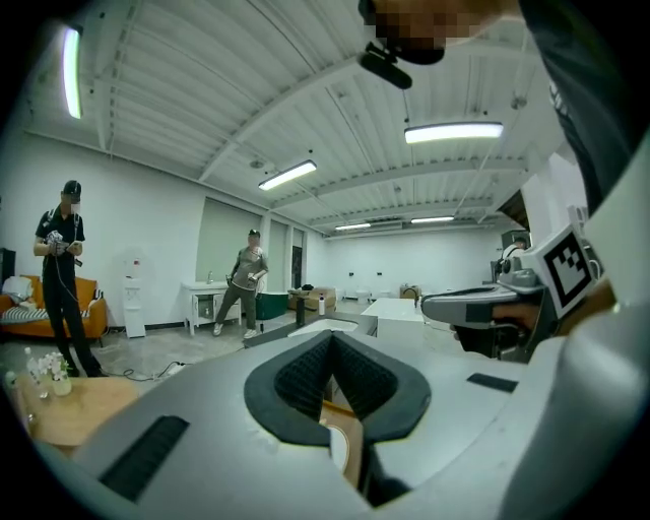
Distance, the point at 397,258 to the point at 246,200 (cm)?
473.1
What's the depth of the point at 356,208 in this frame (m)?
4.120
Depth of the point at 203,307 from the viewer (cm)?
213.3
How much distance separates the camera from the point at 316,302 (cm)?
353.9
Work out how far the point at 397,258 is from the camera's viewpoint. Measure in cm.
492.4
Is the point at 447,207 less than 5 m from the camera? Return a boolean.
True
